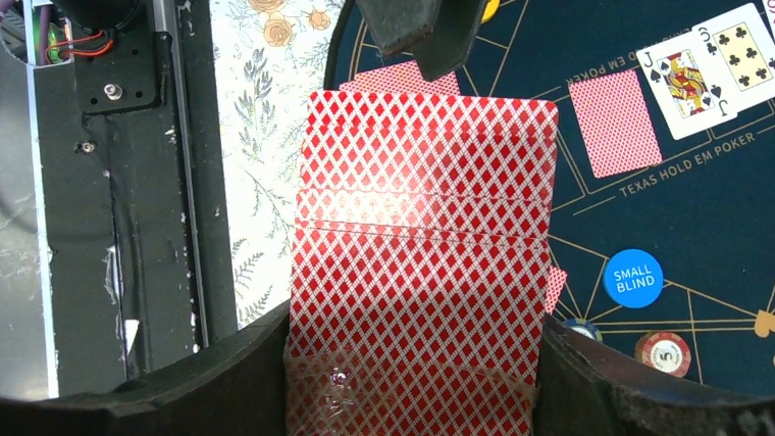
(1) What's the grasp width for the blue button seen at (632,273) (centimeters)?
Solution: approximately 5.0cm
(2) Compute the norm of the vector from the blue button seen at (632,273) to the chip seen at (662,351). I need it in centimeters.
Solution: approximately 6.8cm
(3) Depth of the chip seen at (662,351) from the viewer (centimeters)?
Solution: approximately 36.0cm
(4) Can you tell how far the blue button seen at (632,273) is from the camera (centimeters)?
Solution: approximately 37.5cm
